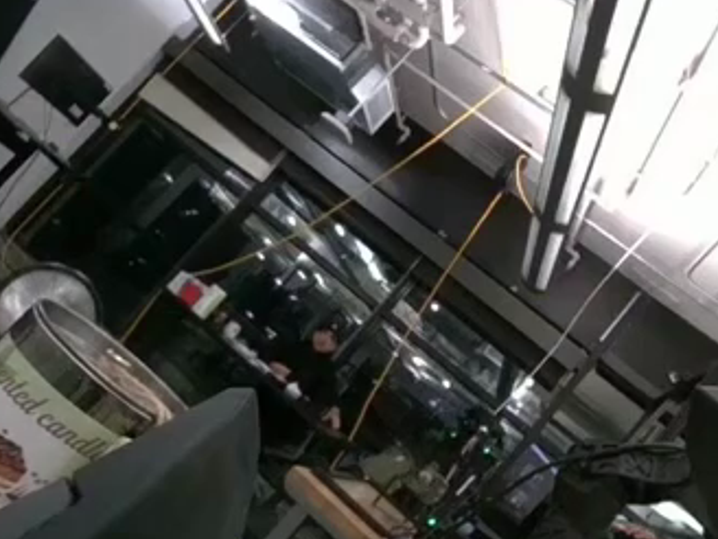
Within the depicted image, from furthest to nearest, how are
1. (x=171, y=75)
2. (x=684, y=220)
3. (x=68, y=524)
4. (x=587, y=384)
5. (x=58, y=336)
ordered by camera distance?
(x=171, y=75), (x=587, y=384), (x=684, y=220), (x=58, y=336), (x=68, y=524)

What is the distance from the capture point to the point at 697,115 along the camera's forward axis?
116.95 inches

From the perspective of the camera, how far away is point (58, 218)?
539.5 centimetres

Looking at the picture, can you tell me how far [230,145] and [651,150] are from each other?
3.236m

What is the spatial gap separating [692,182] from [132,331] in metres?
3.706

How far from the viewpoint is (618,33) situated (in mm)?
2042

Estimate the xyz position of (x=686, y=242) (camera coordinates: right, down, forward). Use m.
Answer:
(1.878, -0.159, 3.934)

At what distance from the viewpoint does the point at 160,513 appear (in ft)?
0.245

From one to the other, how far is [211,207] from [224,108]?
847 mm

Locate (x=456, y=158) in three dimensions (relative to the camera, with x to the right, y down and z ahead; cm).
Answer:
(74.2, -83.0, 534.5)

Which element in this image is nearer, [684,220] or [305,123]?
[684,220]

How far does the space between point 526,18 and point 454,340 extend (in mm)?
2171

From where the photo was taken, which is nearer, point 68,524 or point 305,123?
point 68,524

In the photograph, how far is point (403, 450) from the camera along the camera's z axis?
452.6 centimetres

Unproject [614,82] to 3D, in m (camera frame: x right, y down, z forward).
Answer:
(0.822, -0.602, 2.247)

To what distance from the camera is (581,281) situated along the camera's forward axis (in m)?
4.898

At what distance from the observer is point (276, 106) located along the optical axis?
219.87 inches

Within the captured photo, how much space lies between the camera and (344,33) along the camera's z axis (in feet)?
15.461

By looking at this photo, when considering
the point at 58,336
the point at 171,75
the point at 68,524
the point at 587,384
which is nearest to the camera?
the point at 68,524

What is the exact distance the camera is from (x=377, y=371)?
478.2cm

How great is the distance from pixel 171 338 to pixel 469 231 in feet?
7.235

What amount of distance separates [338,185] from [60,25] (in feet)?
6.978

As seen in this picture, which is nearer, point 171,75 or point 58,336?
point 58,336
